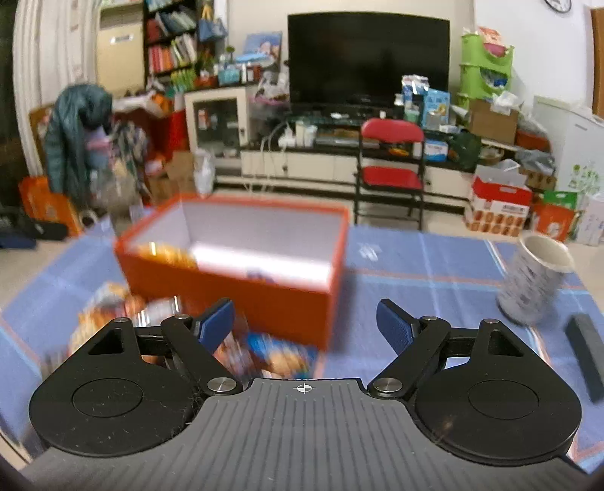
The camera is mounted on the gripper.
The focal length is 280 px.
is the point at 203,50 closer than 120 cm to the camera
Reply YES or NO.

NO

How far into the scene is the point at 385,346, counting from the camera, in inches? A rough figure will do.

12 in

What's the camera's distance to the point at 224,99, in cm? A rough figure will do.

161 cm

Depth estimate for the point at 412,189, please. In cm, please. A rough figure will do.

113 cm

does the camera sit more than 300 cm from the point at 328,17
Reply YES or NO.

NO

